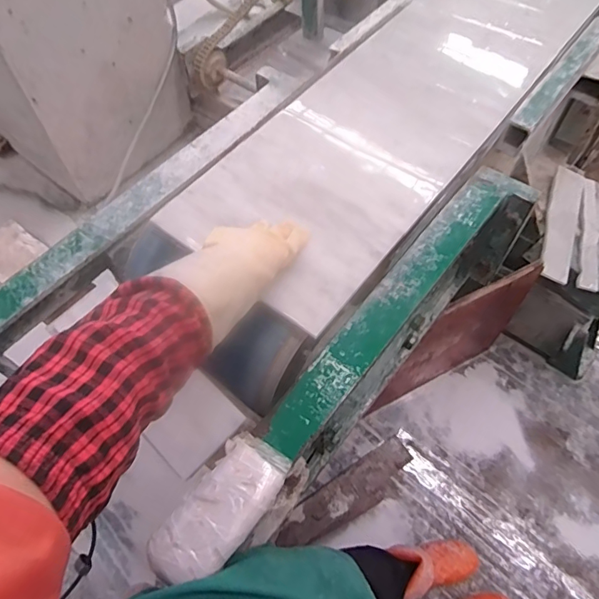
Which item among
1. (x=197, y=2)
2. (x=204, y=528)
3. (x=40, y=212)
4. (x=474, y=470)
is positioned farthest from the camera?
(x=197, y=2)

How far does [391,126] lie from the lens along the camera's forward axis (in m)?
0.76

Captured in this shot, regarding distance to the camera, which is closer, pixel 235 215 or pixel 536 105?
pixel 235 215

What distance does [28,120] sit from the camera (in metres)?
1.44

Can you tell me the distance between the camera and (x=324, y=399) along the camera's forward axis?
0.56 metres

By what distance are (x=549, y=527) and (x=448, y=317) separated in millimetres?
592

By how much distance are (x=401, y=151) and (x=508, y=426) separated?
2.851 feet

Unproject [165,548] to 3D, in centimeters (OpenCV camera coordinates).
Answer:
(-13.8, 25.4, 47.3)

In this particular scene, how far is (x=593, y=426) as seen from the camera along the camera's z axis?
124.2 centimetres

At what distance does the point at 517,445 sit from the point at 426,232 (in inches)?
32.13

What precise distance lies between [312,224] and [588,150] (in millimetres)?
889

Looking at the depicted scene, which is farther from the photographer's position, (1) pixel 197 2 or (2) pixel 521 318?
(1) pixel 197 2

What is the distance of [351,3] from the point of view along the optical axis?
1.37 metres

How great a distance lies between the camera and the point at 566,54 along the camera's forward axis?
0.84 meters

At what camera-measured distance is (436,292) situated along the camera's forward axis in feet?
2.76

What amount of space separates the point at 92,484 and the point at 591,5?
1.17 meters

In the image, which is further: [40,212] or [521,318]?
[40,212]

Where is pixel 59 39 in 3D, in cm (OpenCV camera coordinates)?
(-67.3, -72.9, 128.1)

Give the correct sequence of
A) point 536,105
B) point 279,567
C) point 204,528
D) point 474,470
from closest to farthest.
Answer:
1. point 204,528
2. point 279,567
3. point 536,105
4. point 474,470

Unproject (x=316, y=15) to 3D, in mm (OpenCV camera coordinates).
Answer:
(48, -835, 1364)

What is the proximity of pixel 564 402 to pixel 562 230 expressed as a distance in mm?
495

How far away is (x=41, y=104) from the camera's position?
1312mm

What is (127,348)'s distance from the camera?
0.32 meters
